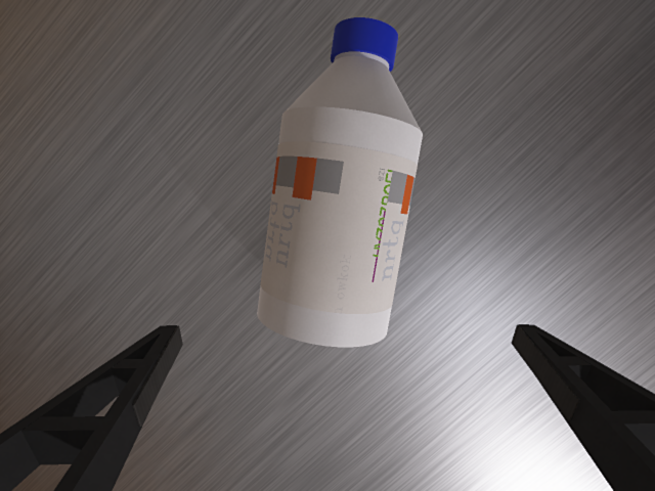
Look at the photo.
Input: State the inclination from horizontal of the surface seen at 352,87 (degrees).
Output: 37
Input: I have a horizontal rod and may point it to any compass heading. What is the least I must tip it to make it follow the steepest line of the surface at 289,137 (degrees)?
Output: 52
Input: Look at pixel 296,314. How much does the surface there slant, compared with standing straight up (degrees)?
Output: 70
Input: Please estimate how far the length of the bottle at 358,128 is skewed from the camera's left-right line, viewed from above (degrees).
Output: 81
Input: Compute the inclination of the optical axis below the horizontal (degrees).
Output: 82
